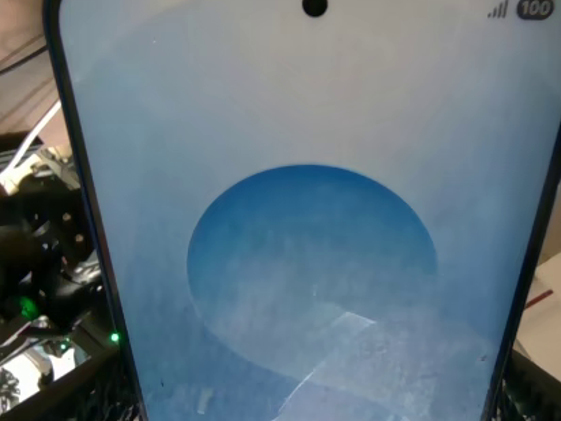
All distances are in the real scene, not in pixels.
distance from the spot at pixel (313, 316) to the spot at pixel (196, 285) is roughly two centimetres
As the crow flies, the spot at pixel (249, 318) to the spot at pixel (214, 285) is one centimetre.
Relative to the camera, the spot at pixel (553, 169) sits at a depth of seven centimetres.
The spot at pixel (128, 269) has a depth from the camera of eight centimetres.
The depth of the spot at pixel (249, 318) is eight centimetres.
Measured from the camera, the spot at pixel (313, 316) is eight centimetres away.
